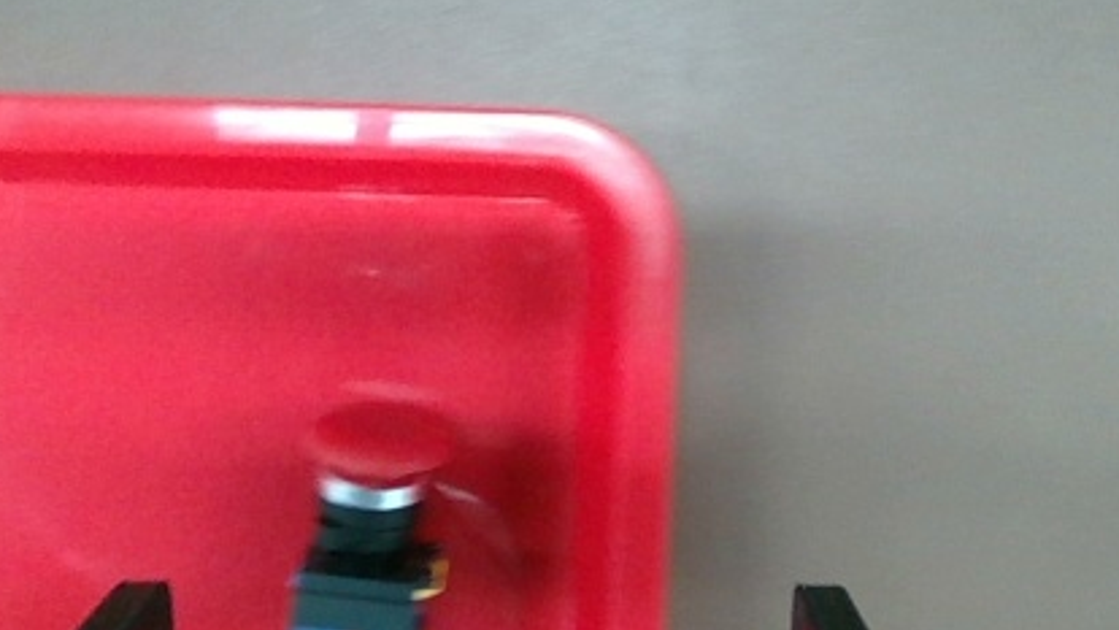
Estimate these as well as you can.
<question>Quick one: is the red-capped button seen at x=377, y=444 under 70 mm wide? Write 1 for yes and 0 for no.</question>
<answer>1</answer>
